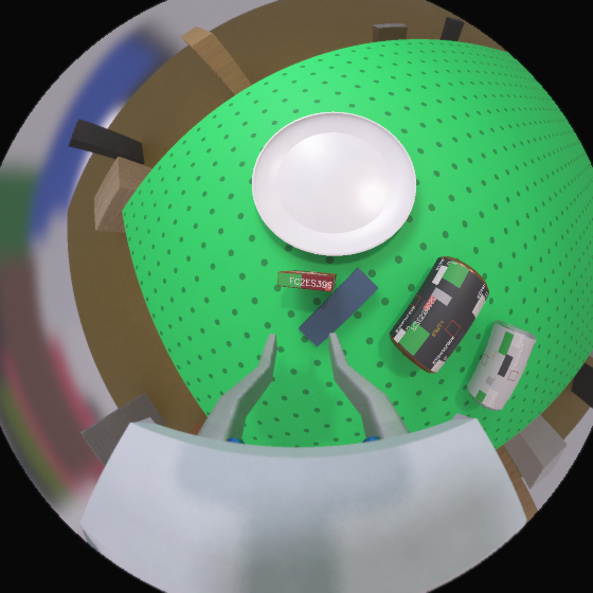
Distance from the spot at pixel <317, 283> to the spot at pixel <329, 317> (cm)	7
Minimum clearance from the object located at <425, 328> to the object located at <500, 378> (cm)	6
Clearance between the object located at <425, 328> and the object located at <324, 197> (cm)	5
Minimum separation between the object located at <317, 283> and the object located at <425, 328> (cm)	8
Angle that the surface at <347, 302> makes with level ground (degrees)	0
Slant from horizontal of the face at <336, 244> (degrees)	28
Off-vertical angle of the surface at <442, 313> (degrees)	62
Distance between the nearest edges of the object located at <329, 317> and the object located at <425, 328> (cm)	4
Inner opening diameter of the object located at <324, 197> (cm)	20
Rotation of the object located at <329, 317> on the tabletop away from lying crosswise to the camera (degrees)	47
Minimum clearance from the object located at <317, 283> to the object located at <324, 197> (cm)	2
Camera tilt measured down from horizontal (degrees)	74
